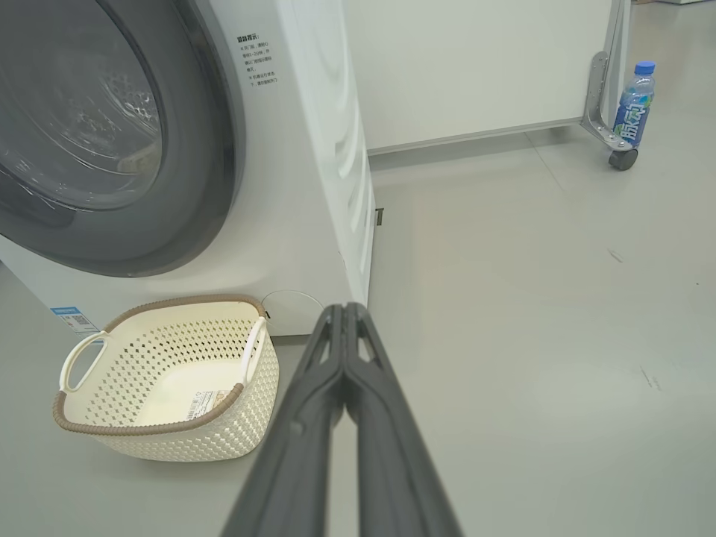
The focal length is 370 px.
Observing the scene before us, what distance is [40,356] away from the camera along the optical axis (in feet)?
2.52

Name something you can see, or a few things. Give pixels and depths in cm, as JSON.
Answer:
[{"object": "wheeled metal frame leg", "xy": [606, 111], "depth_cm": 95.8}]

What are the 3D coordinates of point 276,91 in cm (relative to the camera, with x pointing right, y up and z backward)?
(-8.3, 18.0, -37.2)

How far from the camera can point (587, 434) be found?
466mm

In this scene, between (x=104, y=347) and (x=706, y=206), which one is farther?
(x=706, y=206)

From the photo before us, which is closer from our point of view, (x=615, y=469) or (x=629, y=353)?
(x=615, y=469)

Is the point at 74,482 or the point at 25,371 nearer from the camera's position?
the point at 74,482

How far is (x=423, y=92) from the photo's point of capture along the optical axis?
962 mm

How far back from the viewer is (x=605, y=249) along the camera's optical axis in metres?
0.71

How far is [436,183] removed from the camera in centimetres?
101.2

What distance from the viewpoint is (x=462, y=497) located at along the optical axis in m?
0.43

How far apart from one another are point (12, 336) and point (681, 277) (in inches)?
55.31

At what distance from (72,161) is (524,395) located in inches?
28.23

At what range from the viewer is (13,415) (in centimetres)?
65.8

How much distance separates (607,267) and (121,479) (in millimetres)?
868

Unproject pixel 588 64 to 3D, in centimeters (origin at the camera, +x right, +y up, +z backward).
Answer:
(57.1, 50.8, -91.8)

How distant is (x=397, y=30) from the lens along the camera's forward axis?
87.1 centimetres

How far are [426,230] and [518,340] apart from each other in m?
0.35
